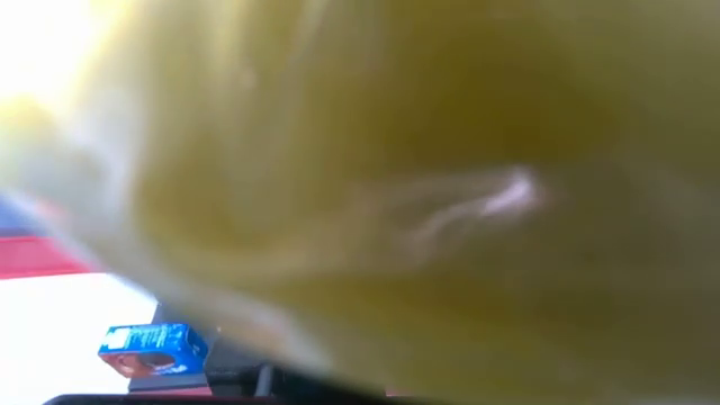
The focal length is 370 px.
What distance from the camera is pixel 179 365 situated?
620mm

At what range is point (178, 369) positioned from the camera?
24.65 inches
